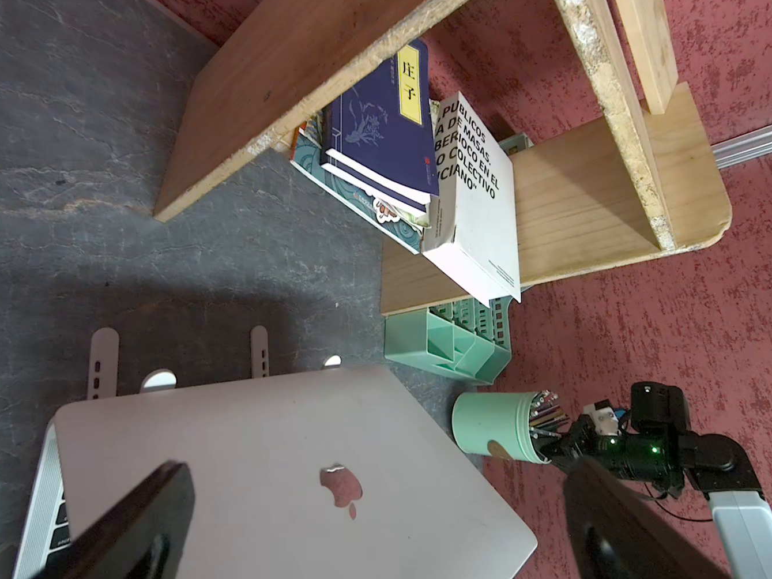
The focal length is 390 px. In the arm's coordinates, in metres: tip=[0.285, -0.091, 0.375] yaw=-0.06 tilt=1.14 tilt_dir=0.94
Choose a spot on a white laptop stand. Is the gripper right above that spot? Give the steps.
White laptop stand: pixel (104, 360)
Going straight down, the gripper lands at: (105, 454)
Gap right in the image ≈ 0.031 m
Gap up in the image ≈ 0.069 m
Image right, in the arm's axes = (cos(yaw), sin(yaw)) = (cos(-0.06), sin(-0.06)) = (0.998, -0.060)
Image up, in the arm's axes = (-sin(yaw), cos(yaw)) = (0.060, 0.998)
Move = gap right · image right + gap up · image up = 0.031 · (0.998, -0.060) + 0.069 · (0.060, 0.998) = (0.035, 0.067) m
Target = tip + move = (0.285, -0.091) + (0.035, 0.067) = (0.320, -0.024) m
Distance to move = √(0.035² + 0.067²) = 0.076 m
Lined up (within 0.02 m)? 0.076 ≥ 0.02, so no
